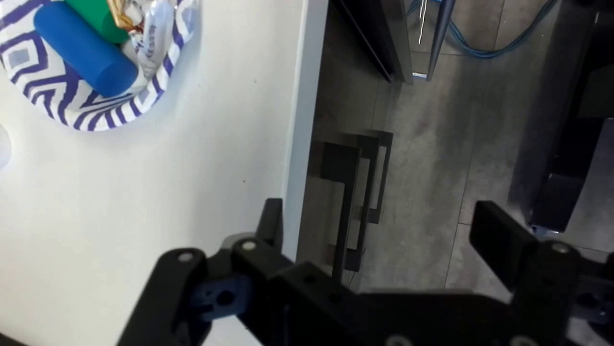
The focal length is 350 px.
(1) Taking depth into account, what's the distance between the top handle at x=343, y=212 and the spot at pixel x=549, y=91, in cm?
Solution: The distance is about 86.7 centimeters.
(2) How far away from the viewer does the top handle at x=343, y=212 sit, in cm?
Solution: Its depth is about 33.7 centimeters.
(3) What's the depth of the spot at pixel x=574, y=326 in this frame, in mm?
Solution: That's 975 millimeters.
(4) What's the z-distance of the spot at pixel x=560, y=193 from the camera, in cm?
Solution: About 82.4 centimeters from the camera.
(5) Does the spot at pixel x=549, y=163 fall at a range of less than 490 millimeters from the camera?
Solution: no
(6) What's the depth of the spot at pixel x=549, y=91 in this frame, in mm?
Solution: Around 918 millimeters.
